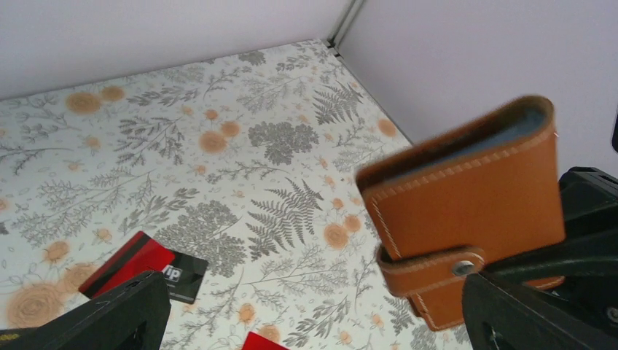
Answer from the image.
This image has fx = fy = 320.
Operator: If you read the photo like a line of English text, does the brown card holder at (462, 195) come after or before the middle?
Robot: after
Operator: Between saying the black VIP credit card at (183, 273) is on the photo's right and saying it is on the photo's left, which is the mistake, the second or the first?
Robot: the first
